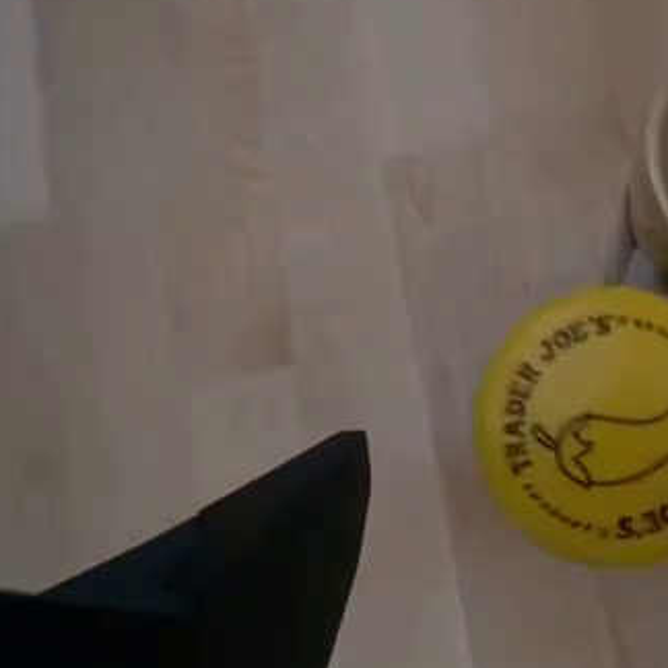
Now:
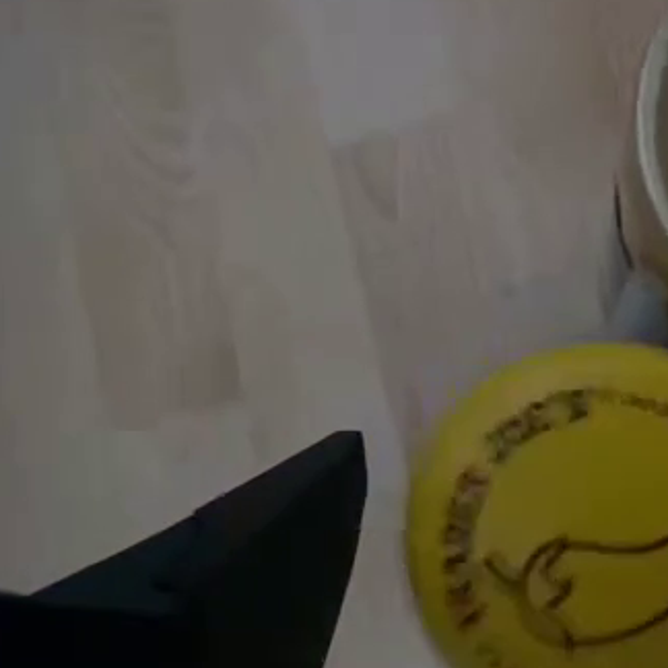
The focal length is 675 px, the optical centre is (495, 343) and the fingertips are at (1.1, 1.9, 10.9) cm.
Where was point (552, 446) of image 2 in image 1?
[585, 351]
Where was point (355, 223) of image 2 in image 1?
[400, 224]
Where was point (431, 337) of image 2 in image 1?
[462, 318]
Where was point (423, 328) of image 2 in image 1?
[455, 311]
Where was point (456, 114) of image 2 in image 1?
[488, 139]
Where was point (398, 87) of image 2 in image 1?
[442, 116]
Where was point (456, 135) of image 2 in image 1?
[487, 155]
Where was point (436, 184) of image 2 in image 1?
[468, 195]
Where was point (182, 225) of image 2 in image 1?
[255, 217]
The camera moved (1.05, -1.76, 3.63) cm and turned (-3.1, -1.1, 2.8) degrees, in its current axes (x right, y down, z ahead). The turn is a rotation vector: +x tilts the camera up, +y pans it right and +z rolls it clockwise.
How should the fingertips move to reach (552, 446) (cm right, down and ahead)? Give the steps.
In image 1: (585, 351)
Lens distortion: small
Corrected for the turn = (585, 351) rotated by (3.1, 1.1, -2.8) degrees = (598, 310)
Disparity in y = 310 - 446 = -136 px
Pixels from centre = 310 - 343 = -33 px
Depth = (focal length * move down - pixels from centre * move ahead) / disparity = (675 * (-1.76) - (-33) * 3.63) / (-136) = (-1188 - (-119.79)) / (-136) = -1068.21 / (-136) = 7.9 cm
Right of the camera = (x - centre x) * depth / focal length = (552 - 495) * 7.9 / 675 = 0.7 cm
Down from the camera = (y - centre y) * depth / focal length = (446 - 343) * 7.9 / 675 = 1.2 cm
From the fingertips = (right, down, depth) - fingertips = (0.7, 1.2, 7.9) - (1.1, 1.9, 10.9) = (-0.4, -0.7, -3.0) cm
Between the fingers? maybe
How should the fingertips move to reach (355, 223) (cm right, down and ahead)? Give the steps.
In image 1: (400, 224)
Lens distortion: small
Corrected for the turn = (400, 224) rotated by (3.1, 1.1, -2.8) degrees = (406, 191)
Disparity in x = 406 - 355 = 51 px
Pixels from centre = 406 - 495 = -89 px
Depth = (focal length * move right - pixels from centre * move ahead) / disparity = (675 * 1.05 - (-89) * 3.63) / 51 = (708.75 - (-323.07)) / 51 = 1031.82 / 51 = 20.2 cm
Right of the camera = (x - centre x) * depth / focal length = (355 - 495) * 20.2 / 675 = -4.2 cm
Down from the camera = (y - centre y) * depth / focal length = (223 - 343) * 20.2 / 675 = -3.6 cm
From the fingertips = (right, down, depth) - fingertips = (-4.2, -3.6, 20.2) - (1.1, 1.9, 10.9) = (-5.3, -5.5, 9.3) cm
Between the fingers? no
